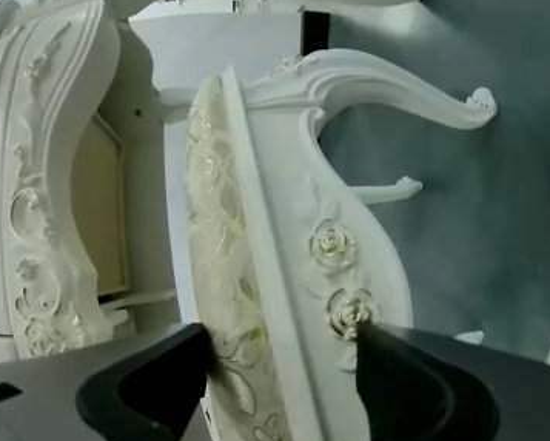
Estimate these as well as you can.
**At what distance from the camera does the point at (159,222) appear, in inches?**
18 inches

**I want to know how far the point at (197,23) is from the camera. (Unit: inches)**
23 inches

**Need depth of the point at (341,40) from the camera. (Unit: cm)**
56 centimetres

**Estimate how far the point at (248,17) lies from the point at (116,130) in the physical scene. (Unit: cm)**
55 centimetres

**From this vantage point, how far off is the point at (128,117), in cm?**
44 centimetres

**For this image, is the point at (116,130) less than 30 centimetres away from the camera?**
nope

